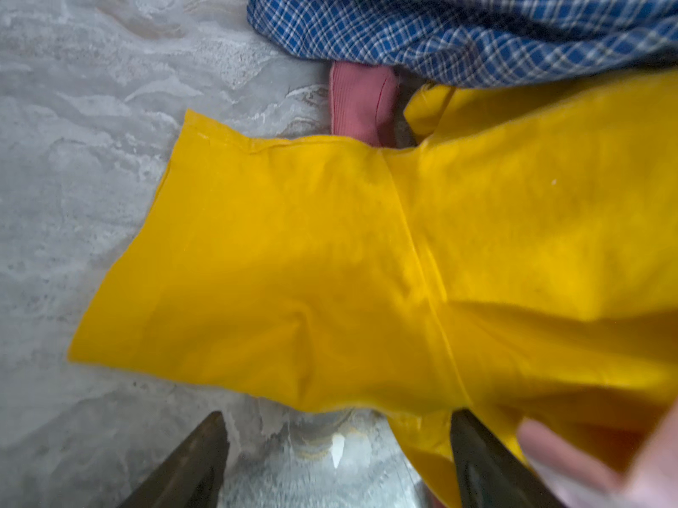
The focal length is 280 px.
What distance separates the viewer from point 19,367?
0.112 m

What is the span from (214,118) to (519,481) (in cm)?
18.8

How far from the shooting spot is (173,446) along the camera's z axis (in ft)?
0.384

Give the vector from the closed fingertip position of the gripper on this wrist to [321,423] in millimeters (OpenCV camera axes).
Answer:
(-7, 22, 40)

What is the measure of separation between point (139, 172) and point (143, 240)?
0.035 meters

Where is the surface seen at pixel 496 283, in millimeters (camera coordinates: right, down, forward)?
(51, 9, 92)

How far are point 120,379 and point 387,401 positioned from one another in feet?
0.365

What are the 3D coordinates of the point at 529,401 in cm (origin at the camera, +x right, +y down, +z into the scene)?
(5.6, 4.1, 8.3)

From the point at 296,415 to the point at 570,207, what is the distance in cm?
12.9

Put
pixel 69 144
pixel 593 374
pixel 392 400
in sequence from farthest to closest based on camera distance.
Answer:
pixel 69 144 > pixel 392 400 > pixel 593 374

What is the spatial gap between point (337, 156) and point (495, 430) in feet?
0.392

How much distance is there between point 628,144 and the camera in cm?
7.9

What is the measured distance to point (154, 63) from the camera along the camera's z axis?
0.160 meters

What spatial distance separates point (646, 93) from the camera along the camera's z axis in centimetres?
8.4

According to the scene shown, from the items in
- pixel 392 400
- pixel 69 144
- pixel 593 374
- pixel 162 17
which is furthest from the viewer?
pixel 162 17

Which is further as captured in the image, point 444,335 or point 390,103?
point 390,103

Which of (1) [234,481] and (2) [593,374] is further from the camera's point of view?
(1) [234,481]

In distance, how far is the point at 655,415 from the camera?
2.71 inches

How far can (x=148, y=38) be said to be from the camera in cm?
16.3

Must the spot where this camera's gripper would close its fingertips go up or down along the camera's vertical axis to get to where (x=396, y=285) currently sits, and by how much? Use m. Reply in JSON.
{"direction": "up", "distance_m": 0.042}

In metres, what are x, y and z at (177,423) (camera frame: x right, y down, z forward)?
(-0.069, 0.068, 0.120)

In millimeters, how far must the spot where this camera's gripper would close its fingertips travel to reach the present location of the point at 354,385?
16

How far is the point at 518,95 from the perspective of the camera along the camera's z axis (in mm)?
122

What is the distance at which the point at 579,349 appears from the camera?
79 millimetres

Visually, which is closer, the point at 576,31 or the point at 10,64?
the point at 576,31

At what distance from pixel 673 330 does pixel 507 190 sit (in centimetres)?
5.3

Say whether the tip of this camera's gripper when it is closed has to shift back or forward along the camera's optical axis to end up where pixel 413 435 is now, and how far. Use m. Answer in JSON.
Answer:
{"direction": "forward", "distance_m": 0.023}
